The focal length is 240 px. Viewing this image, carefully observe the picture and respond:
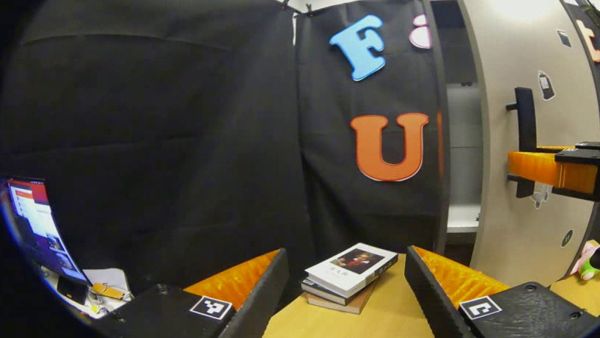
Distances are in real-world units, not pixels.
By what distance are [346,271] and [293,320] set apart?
0.23 metres

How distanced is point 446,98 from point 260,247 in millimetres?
869

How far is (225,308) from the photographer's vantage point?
7.9 cm

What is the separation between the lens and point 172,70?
614 millimetres

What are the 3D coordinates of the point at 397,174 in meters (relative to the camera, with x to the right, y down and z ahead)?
(0.356, 0.028, 0.806)

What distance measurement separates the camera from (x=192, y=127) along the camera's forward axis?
70.9cm

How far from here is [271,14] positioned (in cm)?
83.6

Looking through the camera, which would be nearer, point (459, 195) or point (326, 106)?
point (459, 195)

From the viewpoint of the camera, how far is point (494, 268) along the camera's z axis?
0.823 feet

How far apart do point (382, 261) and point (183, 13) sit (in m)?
1.12

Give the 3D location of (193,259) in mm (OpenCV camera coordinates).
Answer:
(-403, 369, 729)

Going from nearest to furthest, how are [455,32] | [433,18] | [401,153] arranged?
[433,18], [455,32], [401,153]

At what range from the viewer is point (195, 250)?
737 millimetres

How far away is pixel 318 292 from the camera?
55.5cm

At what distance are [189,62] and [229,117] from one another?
27.2cm

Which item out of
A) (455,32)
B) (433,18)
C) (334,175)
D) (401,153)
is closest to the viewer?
(433,18)

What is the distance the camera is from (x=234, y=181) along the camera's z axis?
2.722ft

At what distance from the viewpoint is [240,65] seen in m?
0.79

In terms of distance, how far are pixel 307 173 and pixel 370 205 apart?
311mm

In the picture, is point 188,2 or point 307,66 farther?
point 307,66

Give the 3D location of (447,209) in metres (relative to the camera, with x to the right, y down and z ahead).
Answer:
(0.259, 0.089, 0.355)

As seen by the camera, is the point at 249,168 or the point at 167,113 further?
the point at 249,168

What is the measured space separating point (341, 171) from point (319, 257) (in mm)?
512
